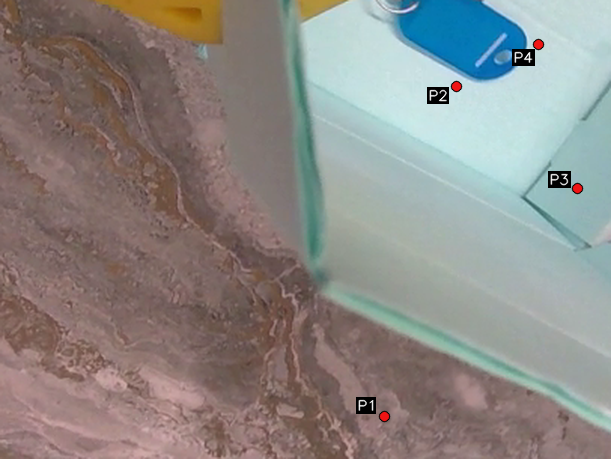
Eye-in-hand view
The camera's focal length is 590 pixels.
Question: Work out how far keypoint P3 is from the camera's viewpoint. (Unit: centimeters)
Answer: about 22.9cm

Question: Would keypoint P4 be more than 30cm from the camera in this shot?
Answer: no

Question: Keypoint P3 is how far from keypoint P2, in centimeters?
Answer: about 5.9cm

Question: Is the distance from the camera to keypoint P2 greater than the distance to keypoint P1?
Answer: no

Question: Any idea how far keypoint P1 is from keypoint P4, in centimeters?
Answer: about 19.9cm

